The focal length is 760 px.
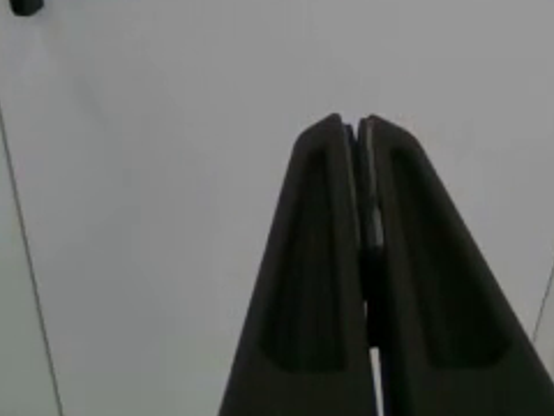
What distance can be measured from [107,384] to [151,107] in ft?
0.927

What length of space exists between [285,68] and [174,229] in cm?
15.7

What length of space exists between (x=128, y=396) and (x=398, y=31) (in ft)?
1.331

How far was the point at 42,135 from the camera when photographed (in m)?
0.519

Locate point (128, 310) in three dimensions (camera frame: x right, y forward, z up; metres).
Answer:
(-0.117, 0.602, -0.081)

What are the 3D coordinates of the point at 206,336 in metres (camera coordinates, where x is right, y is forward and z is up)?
(-0.056, 0.601, -0.101)

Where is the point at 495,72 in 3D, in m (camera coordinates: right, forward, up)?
(0.125, 0.426, 0.077)

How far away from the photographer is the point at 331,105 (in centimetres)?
46.0

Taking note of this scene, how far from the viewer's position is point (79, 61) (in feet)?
1.574

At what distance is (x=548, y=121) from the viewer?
1.430 ft

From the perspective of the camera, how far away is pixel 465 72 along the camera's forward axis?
430 millimetres

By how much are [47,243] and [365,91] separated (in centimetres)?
27.7

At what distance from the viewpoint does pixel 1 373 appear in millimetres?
686

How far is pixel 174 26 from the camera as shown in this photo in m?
0.452

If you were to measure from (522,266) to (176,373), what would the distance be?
297 millimetres

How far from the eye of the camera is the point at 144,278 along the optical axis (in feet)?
1.898

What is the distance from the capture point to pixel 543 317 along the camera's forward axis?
52.3 cm
